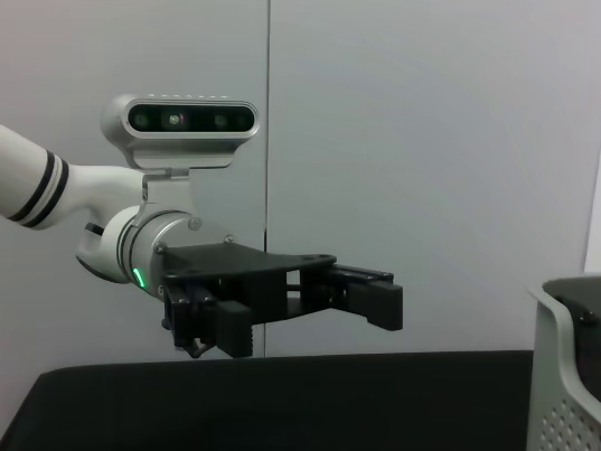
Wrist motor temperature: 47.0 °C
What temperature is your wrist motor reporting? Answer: 47.0 °C
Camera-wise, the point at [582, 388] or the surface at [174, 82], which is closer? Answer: The point at [582, 388]
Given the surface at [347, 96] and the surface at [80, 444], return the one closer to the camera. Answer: The surface at [80, 444]
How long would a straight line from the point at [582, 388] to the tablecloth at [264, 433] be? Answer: 14 in
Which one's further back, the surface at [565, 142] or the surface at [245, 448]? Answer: The surface at [565, 142]
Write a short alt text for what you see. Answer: A white robot arm with a black gripper and a mounted camera reaches over a black surface in front of pale grey panels.
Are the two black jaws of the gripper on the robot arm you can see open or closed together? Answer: The jaws are open, with a gap between them.
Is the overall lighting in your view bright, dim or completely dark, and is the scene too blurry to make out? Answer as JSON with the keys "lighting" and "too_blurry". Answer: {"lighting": "dim", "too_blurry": false}
